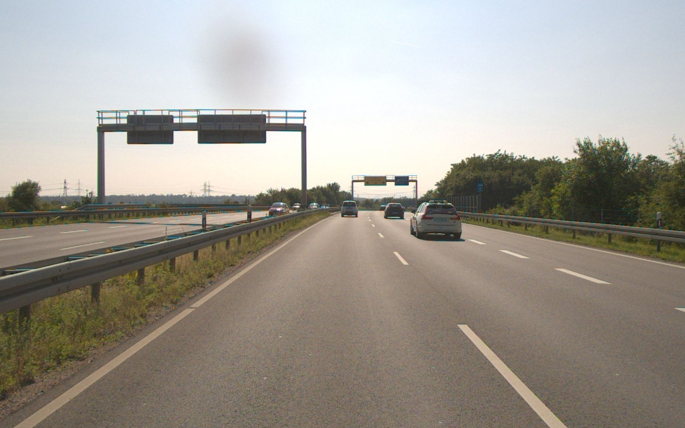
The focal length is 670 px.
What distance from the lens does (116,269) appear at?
8.66 m

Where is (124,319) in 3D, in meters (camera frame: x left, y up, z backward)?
(2.71, -1.26, -8.46)

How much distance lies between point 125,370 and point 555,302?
6.90m

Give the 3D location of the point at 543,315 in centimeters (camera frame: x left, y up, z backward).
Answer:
(-279, -135, -923)

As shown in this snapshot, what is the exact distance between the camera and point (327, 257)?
18.2 meters

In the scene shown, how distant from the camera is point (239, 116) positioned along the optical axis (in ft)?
169

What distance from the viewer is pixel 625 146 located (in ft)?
103

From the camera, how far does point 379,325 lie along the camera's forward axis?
329 inches

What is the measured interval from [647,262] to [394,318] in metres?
12.7

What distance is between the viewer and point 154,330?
793 centimetres

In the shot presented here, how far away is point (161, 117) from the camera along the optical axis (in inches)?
2006

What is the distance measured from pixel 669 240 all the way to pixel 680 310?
11.4 m

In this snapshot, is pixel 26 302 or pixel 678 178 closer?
pixel 26 302

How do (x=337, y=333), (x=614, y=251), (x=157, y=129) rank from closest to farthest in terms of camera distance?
(x=337, y=333) → (x=614, y=251) → (x=157, y=129)

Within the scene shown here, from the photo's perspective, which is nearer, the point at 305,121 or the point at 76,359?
the point at 76,359

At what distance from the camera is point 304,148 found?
50.9 meters

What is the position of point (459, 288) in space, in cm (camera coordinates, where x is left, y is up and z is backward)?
(-211, -129, -1205)

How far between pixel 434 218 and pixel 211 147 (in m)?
28.6

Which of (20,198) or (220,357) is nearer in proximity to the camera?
(220,357)

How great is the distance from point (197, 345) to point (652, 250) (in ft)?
59.9

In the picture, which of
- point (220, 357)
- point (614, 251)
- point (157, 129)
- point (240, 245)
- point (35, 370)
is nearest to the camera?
point (35, 370)

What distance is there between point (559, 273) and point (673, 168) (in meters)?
11.0

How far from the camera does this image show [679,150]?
22918 mm
